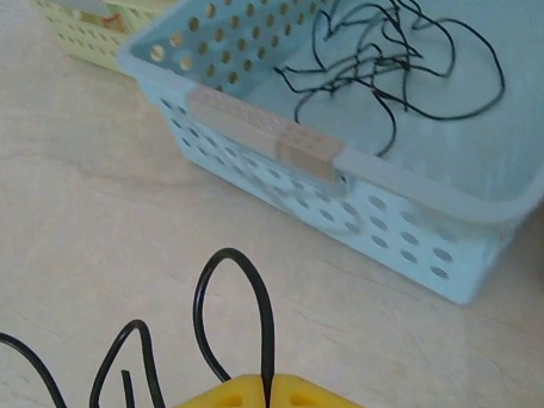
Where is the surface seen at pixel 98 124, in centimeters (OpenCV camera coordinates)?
(-13.0, -5.9, 35.1)

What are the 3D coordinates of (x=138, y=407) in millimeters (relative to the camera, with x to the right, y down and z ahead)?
(-61, 94, 209)

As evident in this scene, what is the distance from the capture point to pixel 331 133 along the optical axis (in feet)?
0.967

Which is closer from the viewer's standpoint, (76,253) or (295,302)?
(295,302)

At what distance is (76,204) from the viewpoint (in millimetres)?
302

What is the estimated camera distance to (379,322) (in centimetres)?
21.5

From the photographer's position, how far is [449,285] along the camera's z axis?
20.2cm

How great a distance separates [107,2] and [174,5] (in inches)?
2.32

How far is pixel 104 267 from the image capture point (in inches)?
10.41

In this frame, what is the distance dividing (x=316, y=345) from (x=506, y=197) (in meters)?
0.124

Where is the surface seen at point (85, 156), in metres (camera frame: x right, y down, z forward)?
(-0.132, -0.033, 0.330)

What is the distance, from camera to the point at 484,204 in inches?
5.78

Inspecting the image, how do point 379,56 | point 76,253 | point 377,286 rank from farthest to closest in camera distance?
point 379,56 → point 76,253 → point 377,286

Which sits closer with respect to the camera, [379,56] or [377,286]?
[377,286]

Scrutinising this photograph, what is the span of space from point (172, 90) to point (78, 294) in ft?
0.417

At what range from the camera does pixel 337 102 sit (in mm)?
311

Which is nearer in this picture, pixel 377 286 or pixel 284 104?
pixel 377 286

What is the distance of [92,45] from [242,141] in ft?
0.801

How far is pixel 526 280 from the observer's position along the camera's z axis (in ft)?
0.705

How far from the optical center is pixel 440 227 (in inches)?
6.77

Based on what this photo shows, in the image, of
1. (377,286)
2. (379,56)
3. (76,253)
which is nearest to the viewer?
(377,286)

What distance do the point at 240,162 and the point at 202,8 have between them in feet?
0.316

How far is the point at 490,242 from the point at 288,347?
10.1 cm
